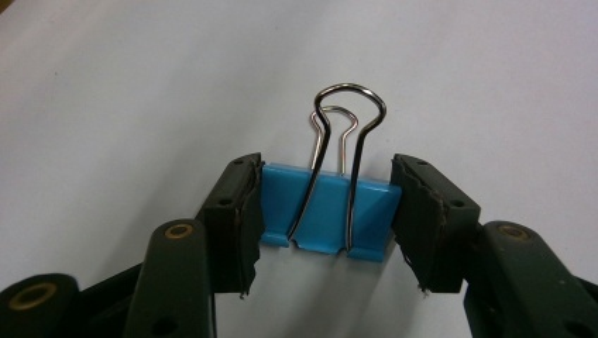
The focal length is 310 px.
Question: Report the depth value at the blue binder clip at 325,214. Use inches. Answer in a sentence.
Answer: From the lens, the blue binder clip at 325,214 is about 3.5 inches away.

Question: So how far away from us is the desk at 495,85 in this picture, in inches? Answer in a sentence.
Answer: The camera is separated from the desk at 495,85 by 4.9 inches.

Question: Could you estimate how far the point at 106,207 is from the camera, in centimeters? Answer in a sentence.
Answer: Relative to the camera, the point at 106,207 sits at a depth of 10.8 centimeters.

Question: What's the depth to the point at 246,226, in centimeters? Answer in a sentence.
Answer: Measured from the camera, the point at 246,226 is 7.3 centimeters away.

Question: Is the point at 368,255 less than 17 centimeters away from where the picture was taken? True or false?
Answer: True

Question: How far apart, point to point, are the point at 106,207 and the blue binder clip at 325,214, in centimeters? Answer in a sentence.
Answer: The 3D distance between the point at 106,207 and the blue binder clip at 325,214 comes to 7.8 centimeters.

